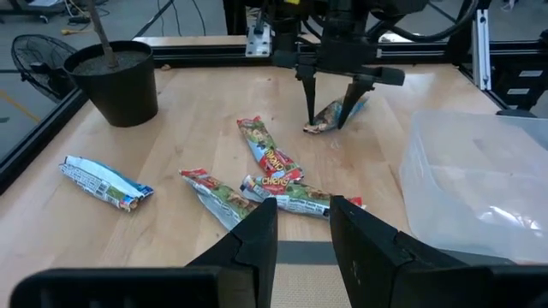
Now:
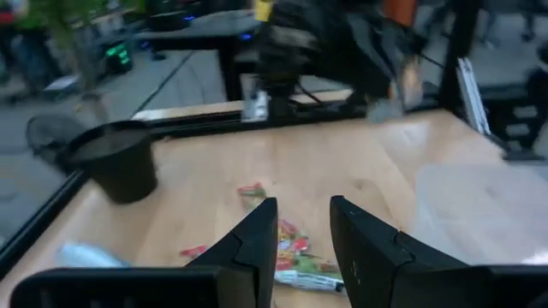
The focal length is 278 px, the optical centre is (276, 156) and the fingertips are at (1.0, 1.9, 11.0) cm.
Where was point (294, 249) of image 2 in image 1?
[288, 178]
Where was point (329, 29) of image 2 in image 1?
out of view
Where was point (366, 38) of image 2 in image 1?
out of view
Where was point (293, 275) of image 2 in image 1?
[285, 199]
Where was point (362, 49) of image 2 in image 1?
out of view
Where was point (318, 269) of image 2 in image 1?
[309, 196]
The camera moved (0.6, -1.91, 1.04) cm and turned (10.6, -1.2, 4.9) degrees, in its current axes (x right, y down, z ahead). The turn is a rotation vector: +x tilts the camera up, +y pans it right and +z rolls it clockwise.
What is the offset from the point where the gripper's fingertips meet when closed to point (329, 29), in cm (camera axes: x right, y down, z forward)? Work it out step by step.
In image 1: out of view, so can't triangulate
Estimated depth ≈ 23.3 cm
Right of the camera ≈ 4.5 cm
Down from the camera ≈ -10.8 cm
From the fingertips = (right, down, depth) - fingertips = (4.5, -10.8, 23.3) - (1.0, 1.9, 11.0) = (3.5, -12.7, 12.3) cm
If I closed now, would that point be between the fingertips? no
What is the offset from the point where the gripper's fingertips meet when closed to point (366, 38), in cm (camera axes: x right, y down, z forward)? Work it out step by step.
In image 1: out of view, so can't triangulate
Estimated depth ≈ 23.7 cm
Right of the camera = (x - centre x) × depth / focal length = (366 - 276) × 23.7 / 278 = 7.7 cm
Down from the camera = (y - centre y) × depth / focal length = (38 - 156) × 23.7 / 278 = -10.1 cm
From the fingertips = (right, down, depth) - fingertips = (7.7, -10.1, 23.7) - (1.0, 1.9, 11.0) = (6.7, -12.0, 12.7) cm
If I closed now, would that point be between the fingertips? no
